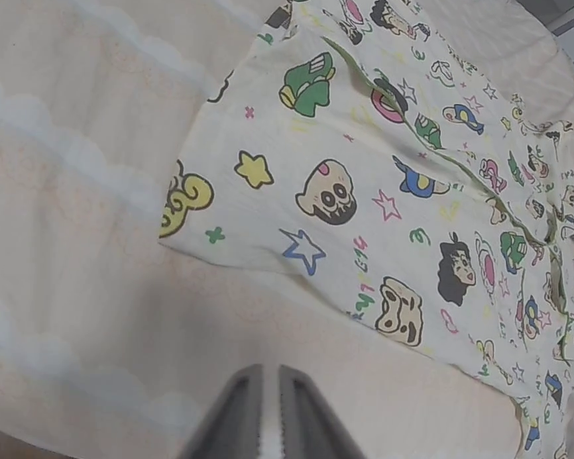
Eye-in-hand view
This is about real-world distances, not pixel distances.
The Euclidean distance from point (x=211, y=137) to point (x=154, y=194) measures 43 millimetres.
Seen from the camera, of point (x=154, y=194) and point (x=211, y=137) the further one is point (x=211, y=137).
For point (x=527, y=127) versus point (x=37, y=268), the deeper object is point (x=527, y=127).
